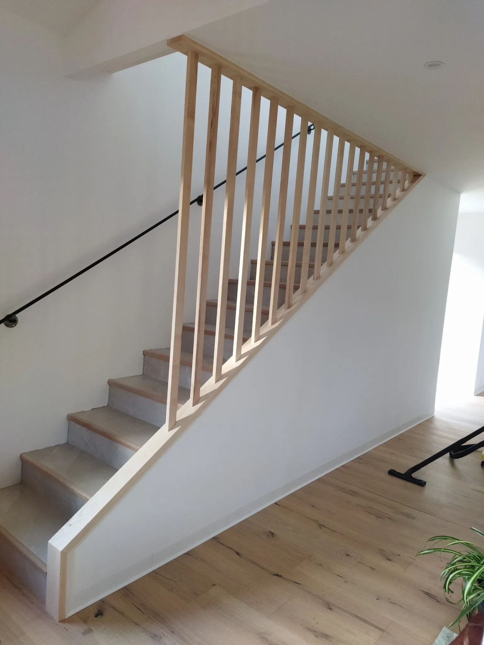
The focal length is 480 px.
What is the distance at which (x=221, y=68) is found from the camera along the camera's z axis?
86.7 inches

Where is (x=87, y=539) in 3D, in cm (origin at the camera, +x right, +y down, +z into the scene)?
(-62, 87, 192)

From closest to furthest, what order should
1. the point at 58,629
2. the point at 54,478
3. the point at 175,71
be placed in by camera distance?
1. the point at 58,629
2. the point at 54,478
3. the point at 175,71

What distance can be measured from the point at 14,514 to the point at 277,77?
2465mm

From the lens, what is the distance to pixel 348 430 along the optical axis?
11.8 ft

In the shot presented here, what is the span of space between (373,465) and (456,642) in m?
2.07

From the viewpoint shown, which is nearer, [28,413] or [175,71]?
[28,413]

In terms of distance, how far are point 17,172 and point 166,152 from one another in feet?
3.36

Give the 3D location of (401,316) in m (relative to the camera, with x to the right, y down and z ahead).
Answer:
(1.35, -0.05, 4.06)

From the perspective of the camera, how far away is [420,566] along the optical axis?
2.35 m

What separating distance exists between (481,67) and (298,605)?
2.43m

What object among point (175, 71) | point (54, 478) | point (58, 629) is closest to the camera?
point (58, 629)

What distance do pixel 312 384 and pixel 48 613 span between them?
6.14ft

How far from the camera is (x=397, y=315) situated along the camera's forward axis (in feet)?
13.1

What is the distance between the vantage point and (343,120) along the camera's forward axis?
9.36 feet

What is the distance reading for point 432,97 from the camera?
2.40 m

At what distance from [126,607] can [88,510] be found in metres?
0.43

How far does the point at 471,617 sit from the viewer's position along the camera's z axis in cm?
162

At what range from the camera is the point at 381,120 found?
109 inches

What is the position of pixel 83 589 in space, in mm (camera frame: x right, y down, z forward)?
(-642, 1085, 1951)

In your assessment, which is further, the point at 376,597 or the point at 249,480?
the point at 249,480

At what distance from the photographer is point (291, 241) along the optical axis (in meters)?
2.75

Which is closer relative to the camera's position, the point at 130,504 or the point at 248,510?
the point at 130,504
